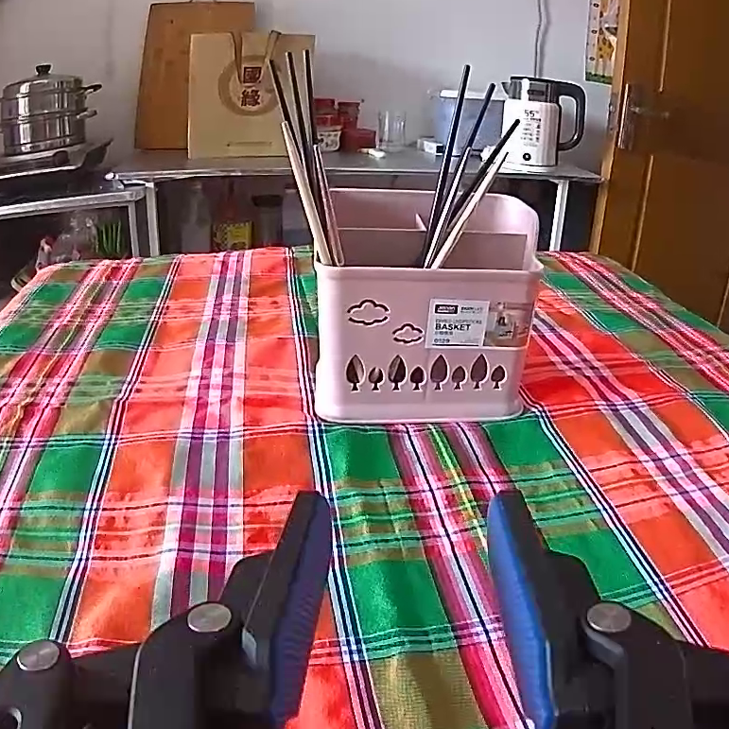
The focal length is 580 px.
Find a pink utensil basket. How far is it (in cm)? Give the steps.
Location: (418, 345)
Opposite edges: (318, 305), (533, 310)
Size in the image = √((533 - 318)² + (310 - 305)²) = 215 px
Physical size ≈ 13.9 cm
Depth = focal length × physical size / size in the image = 580 × 13.9 / 215 = 37.5 cm
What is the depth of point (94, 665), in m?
0.07
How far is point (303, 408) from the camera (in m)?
0.39
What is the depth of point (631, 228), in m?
1.53
